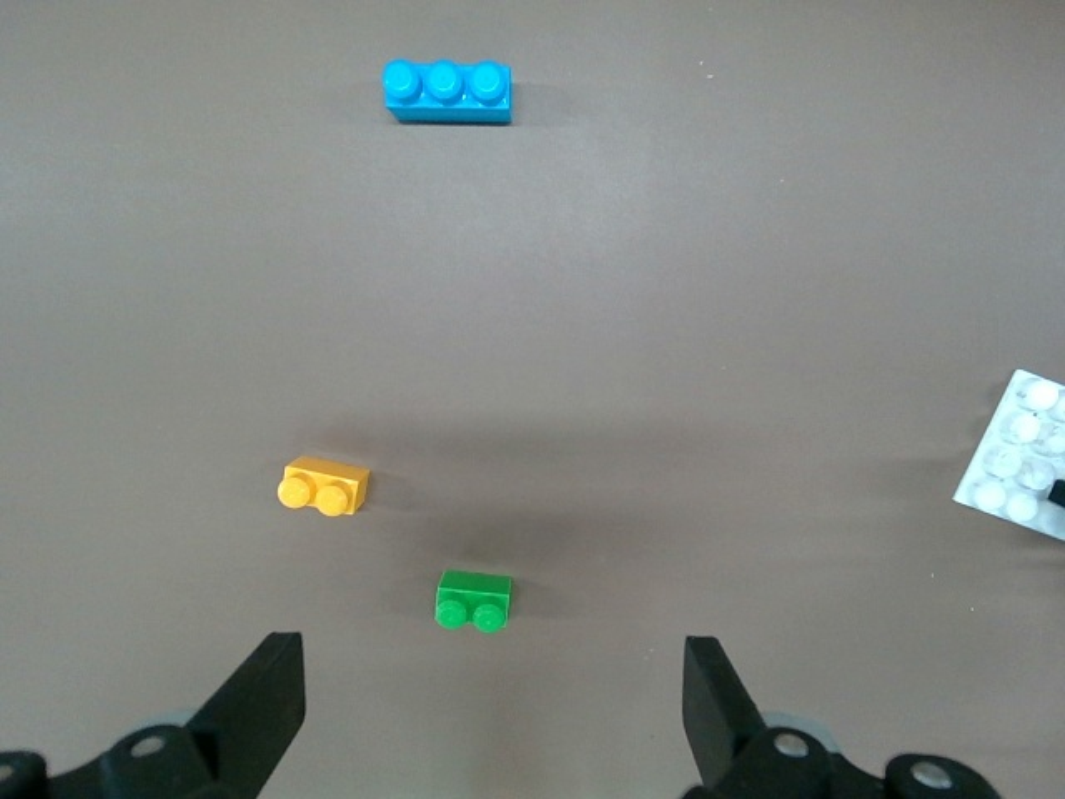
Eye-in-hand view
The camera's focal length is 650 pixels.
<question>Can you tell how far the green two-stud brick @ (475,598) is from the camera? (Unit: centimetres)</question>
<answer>around 55.1 centimetres</answer>
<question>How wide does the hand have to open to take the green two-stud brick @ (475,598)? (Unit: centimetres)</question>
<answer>around 4.4 centimetres</answer>
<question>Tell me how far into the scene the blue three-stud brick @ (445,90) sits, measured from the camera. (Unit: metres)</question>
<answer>around 0.463 metres</answer>
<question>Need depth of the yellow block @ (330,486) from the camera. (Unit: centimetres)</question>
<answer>around 52.3 centimetres</answer>
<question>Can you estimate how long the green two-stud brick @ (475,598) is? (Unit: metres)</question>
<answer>around 0.063 metres</answer>
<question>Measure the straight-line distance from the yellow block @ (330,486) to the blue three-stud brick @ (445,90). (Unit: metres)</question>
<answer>around 0.316 metres</answer>
